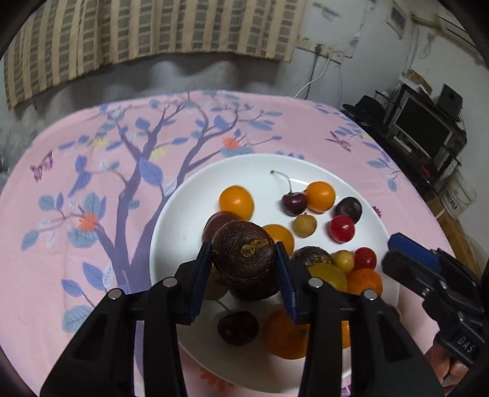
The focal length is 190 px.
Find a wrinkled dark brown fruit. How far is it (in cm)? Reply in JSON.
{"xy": [243, 263], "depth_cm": 10.6}
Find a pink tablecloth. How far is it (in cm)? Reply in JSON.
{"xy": [92, 189], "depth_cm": 18.6}
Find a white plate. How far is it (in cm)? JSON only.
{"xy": [183, 229], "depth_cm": 16.7}
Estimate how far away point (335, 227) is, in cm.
18.7
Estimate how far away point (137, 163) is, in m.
0.225
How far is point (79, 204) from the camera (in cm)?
16.9
